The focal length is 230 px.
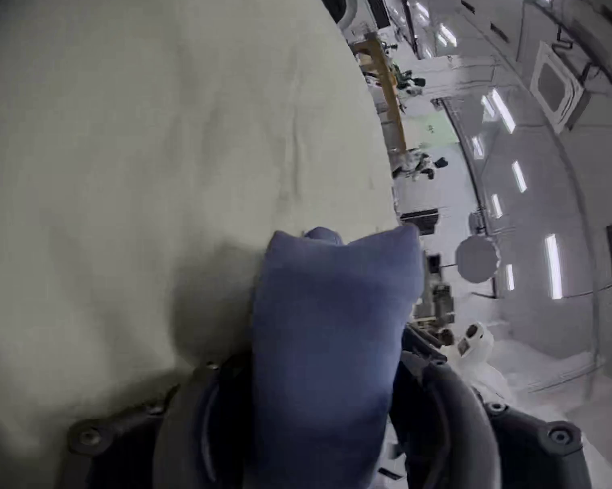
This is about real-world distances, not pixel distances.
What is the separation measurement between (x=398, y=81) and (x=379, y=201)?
172.48 inches

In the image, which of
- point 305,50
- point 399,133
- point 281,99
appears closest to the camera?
point 281,99

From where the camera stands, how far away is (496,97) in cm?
327.3

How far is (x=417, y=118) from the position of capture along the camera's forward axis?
458.9 centimetres

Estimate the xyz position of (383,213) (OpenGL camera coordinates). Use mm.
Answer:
(185, 75, -524)

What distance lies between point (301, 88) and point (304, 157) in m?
0.076

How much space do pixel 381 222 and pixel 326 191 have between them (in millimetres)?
308

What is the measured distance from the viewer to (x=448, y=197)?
4.436m

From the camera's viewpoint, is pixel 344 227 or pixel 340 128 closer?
pixel 344 227

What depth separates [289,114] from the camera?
0.151 m

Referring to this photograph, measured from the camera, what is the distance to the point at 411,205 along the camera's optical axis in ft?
15.507

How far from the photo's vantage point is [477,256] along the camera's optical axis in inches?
121.03

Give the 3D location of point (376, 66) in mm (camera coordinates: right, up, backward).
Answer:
(467, 1254, -1242)

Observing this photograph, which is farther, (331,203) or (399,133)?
(399,133)

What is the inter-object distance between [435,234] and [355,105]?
742.6 centimetres

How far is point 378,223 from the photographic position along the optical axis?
428mm

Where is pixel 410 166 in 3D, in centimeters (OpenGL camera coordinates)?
(191.3, 146.7, -380.0)

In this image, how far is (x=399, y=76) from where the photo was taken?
136.17 inches

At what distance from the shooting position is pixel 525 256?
4.653m

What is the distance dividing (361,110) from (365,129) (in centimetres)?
8.1

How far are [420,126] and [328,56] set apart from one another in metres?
5.559

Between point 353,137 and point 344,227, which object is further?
point 353,137

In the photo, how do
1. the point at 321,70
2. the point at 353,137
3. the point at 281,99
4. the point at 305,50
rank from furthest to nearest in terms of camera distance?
the point at 353,137, the point at 321,70, the point at 305,50, the point at 281,99
